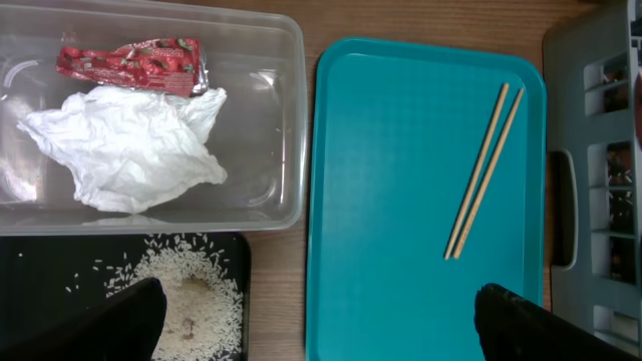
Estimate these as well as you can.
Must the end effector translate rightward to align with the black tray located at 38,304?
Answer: No.
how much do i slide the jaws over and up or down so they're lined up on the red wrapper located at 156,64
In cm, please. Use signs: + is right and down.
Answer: (-16.3, -3.5)
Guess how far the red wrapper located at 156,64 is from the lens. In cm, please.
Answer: 32.0
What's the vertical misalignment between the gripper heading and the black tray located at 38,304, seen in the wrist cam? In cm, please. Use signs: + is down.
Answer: 18.8
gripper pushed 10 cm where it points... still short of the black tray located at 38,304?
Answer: Yes.
